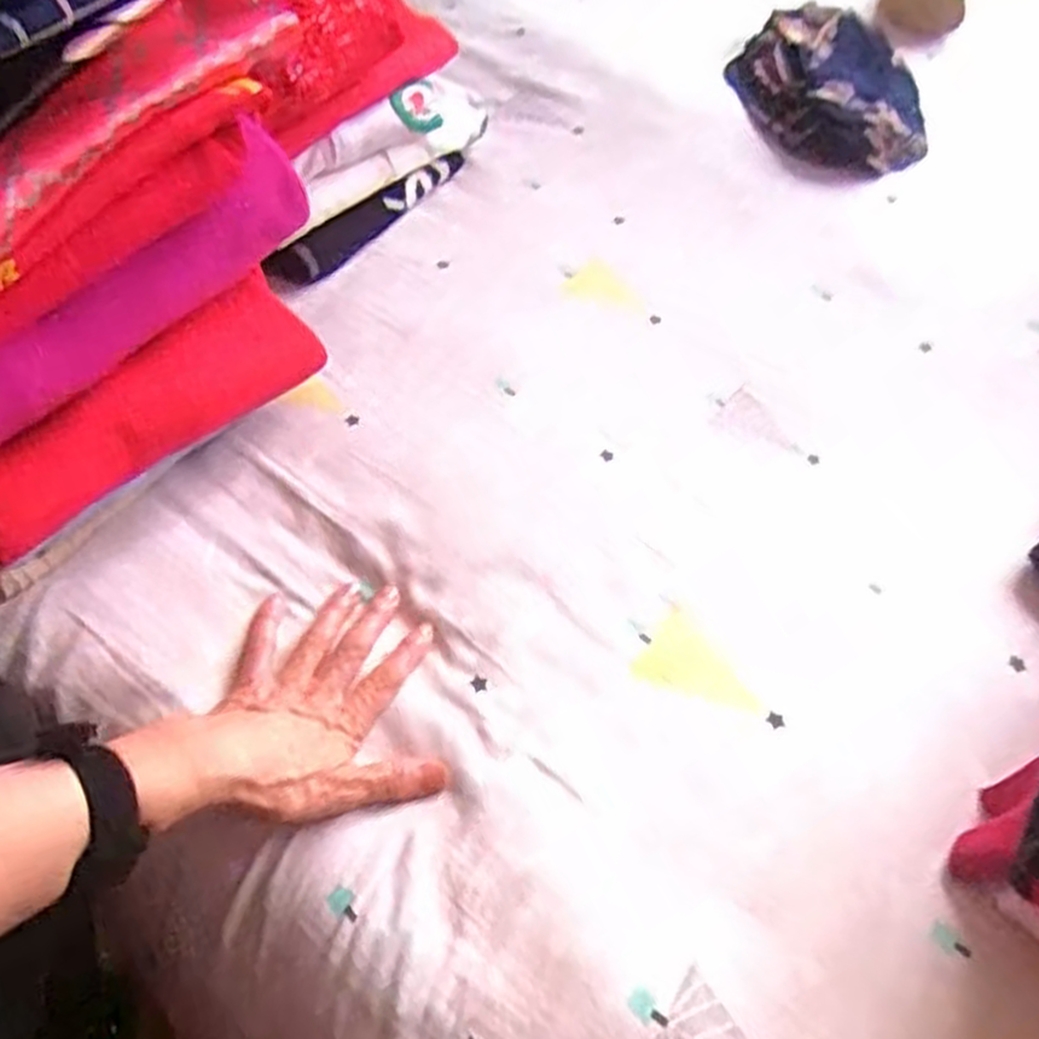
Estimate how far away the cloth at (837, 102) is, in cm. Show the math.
Edge pixels: (726, 83), (916, 84)
True size ≈ 19.0 cm
Size in pixels = √((916 − 726)² + (84 − 83)²) = 190 px
Focal length ≈ 950 px
Depth = focal length × true size ÷ size in pixels = 950 × 19.0 ÷ 190 = 95.0 cm
